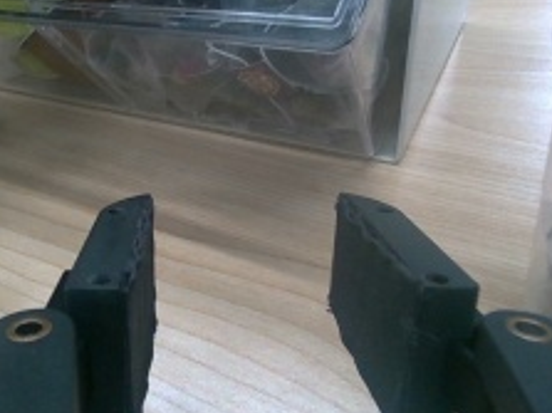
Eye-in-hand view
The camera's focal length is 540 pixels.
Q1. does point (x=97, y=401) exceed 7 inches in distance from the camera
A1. No

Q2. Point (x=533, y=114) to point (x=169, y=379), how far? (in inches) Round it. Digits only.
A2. 7

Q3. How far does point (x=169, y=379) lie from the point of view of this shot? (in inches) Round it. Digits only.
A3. 7

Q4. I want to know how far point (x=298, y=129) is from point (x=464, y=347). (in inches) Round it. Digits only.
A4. 6

